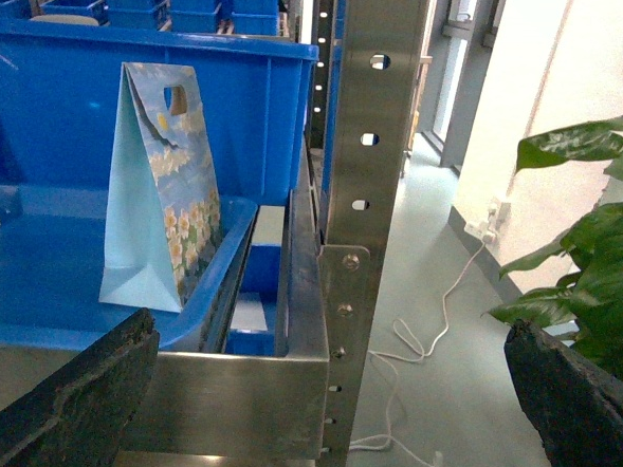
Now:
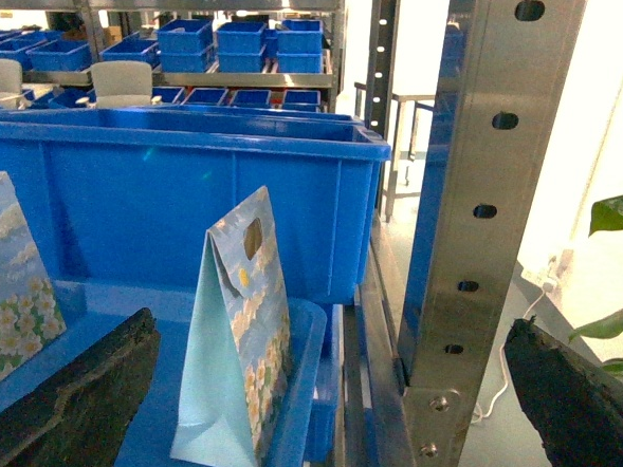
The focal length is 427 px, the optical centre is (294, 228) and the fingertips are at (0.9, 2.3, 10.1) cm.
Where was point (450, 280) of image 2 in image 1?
[353, 133]
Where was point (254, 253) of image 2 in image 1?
[177, 114]
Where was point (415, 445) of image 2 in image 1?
[330, 303]
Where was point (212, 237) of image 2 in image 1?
[127, 70]
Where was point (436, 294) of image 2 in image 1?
[342, 148]
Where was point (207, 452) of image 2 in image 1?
[134, 294]
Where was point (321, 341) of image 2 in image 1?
[249, 220]
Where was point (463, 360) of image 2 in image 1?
[370, 216]
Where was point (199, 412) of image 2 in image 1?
[125, 255]
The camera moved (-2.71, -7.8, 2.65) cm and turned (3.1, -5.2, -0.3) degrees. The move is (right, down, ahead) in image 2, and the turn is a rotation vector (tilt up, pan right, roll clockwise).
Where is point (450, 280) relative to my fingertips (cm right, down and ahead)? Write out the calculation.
Match in image 1: (353, 133)
Lens distortion: small
With the camera's turn undone = (353, 133) rotated by (-3.1, 5.2, 0.3) degrees = (393, 156)
Parallax in y = 156 − 280 = -124 px
Pixels from centre = 156 − 228 = -72 px
Depth = (focal length × move down − pixels from centre × move ahead) ÷ parallax = (427 × (-7.8) − (-72) × 2.65) ÷ (-124) = (-3330.6 − (-190.8)) ÷ (-124) = -3139.8 ÷ (-124) = 25.3 cm
Right of the camera = (x − centre x) × depth ÷ focal length = (450 − 294) × 25.3 ÷ 427 = 9.2 cm
Down from the camera = (y − centre y) × depth ÷ focal length = (280 − 228) × 25.3 ÷ 427 = 3.1 cm
Offset = (right, down, depth) − fingertips = (9.2, 3.1, 25.3) − (0.9, 2.3, 10.1) = (8.3, 0.8, 15.2) cm
Is that point where the fingertips would close? no
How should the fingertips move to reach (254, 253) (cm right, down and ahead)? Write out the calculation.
Match in image 1: (177, 114)
Lens distortion: small
With the camera's turn undone = (177, 114) rotated by (-3.1, 5.2, 0.3) degrees = (219, 140)
Parallax in y = 140 − 253 = -113 px
Pixels from centre = 140 − 228 = -88 px
Depth = (focal length × move down − pixels from centre × move ahead) ÷ parallax = (427 × (-7.8) − (-88) × 2.65) ÷ (-113) = (-3330.6 − (-233.2)) ÷ (-113) = -3097.4 ÷ (-113) = 27.4 cm
Right of the camera = (x − centre x) × depth ÷ focal length = (254 − 294) × 27.4 ÷ 427 = -2.6 cm
Down from the camera = (y − centre y) × depth ÷ focal length = (253 − 228) × 27.4 ÷ 427 = 1.6 cm
Offset = (right, down, depth) − fingertips = (-2.6, 1.6, 27.4) − (0.9, 2.3, 10.1) = (-3.5, -0.7, 17.3) cm
Is that point where the fingertips would close? no
